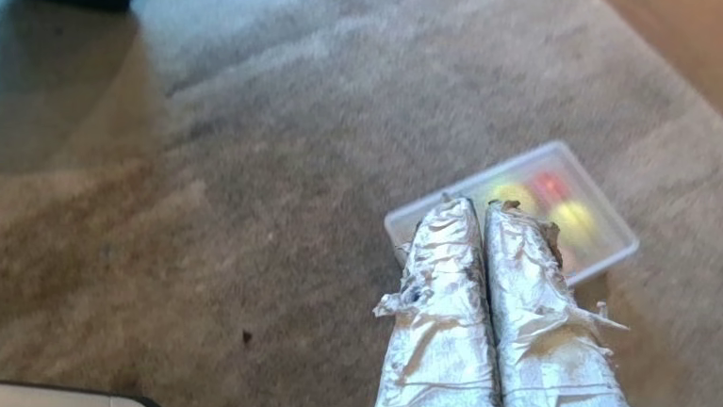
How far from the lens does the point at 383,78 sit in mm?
947

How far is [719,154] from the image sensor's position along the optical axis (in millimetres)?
856

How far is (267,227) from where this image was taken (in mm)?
822

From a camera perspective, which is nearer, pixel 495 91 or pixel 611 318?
pixel 611 318

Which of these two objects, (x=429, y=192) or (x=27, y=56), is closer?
(x=429, y=192)

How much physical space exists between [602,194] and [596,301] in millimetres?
137

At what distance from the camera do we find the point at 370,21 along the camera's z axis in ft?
3.314

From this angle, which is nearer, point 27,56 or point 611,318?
point 611,318

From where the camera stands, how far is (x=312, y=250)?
0.802 m

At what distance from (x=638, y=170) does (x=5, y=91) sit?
928 millimetres

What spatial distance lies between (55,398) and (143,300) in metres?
0.311

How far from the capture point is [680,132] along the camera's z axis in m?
0.878

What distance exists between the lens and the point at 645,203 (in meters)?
0.817

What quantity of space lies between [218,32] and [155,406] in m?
0.682

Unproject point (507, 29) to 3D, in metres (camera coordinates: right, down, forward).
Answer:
(0.241, -0.282, 0.993)

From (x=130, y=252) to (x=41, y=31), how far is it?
0.434 meters

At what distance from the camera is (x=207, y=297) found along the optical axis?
77.6 cm

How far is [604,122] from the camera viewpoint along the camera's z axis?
0.889 metres

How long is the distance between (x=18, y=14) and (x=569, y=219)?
0.903 meters

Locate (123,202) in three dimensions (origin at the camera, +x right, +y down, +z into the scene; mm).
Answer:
(-312, 0, 853)

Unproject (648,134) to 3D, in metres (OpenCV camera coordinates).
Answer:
(0.431, -0.105, 0.878)
